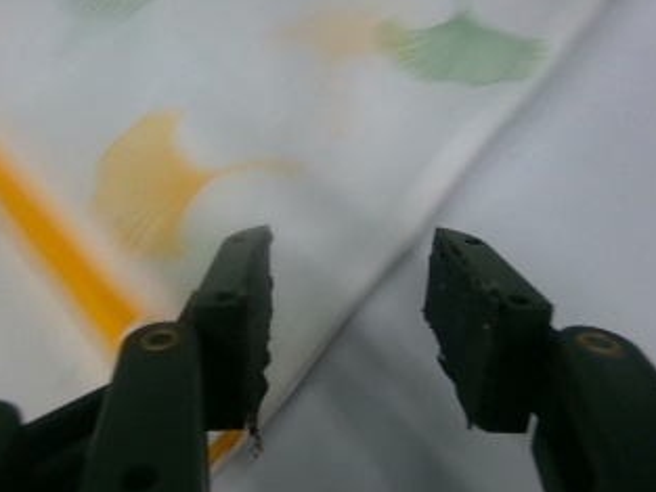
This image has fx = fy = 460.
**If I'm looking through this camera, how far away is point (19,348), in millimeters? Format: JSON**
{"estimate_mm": 138}

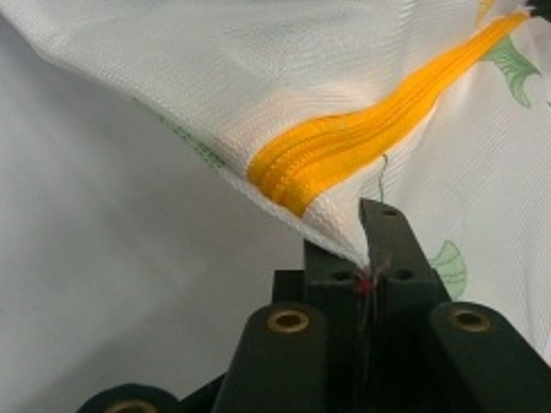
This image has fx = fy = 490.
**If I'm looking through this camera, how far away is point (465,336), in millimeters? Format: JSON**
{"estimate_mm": 65}

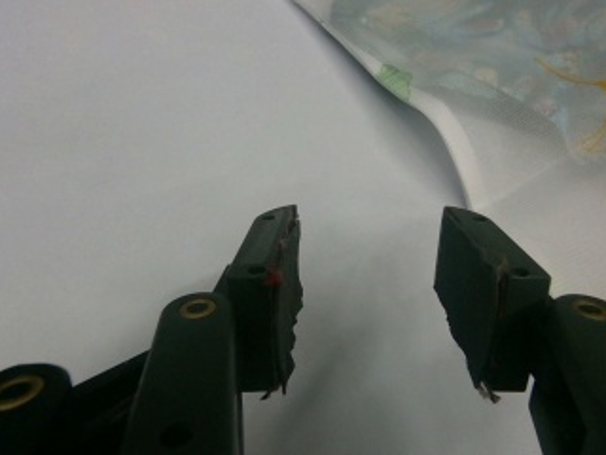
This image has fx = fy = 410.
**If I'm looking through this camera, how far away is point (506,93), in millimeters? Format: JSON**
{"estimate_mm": 163}

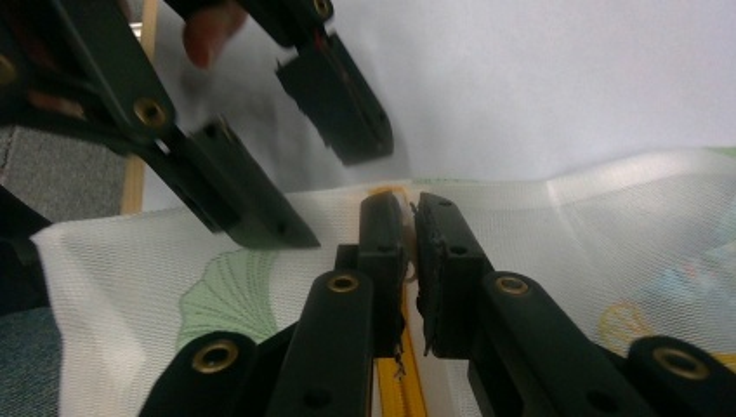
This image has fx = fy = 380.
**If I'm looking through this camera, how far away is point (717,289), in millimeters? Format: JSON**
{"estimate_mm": 107}

